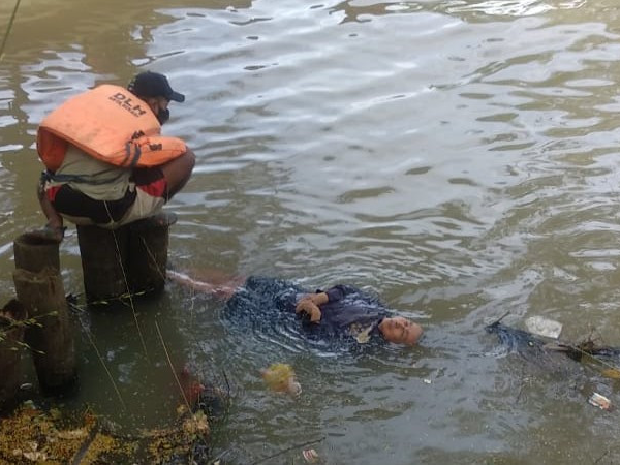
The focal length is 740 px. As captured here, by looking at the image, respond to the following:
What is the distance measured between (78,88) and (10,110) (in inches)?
31.8

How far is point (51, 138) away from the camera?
4.26m

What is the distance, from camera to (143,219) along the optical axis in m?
4.73

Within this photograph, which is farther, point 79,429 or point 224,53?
point 224,53

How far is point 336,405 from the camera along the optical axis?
4298mm

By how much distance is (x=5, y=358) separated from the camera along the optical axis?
3.75 meters

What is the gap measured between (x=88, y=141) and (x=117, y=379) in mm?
1437

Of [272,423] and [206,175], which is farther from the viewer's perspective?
[206,175]

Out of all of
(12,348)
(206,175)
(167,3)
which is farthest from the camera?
(167,3)

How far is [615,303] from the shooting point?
5186 millimetres

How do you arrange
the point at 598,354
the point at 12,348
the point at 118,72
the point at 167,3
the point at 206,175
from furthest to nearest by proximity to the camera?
1. the point at 167,3
2. the point at 118,72
3. the point at 206,175
4. the point at 598,354
5. the point at 12,348

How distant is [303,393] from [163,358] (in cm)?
95

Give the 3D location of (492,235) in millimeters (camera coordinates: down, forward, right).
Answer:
(21, 5985, 1470)

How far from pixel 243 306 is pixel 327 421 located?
3.96ft

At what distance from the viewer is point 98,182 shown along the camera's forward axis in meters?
4.26

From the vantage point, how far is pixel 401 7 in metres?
11.2

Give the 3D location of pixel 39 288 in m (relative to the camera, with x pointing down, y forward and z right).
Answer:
(0.29, 3.82, -1.40)

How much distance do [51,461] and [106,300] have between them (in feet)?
4.44

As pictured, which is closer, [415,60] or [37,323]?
[37,323]

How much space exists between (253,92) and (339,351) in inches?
183

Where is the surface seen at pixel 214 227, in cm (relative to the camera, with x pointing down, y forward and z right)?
(-4, 618, -80)

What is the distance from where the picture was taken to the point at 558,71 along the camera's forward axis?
8759 mm

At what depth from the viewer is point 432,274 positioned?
219 inches
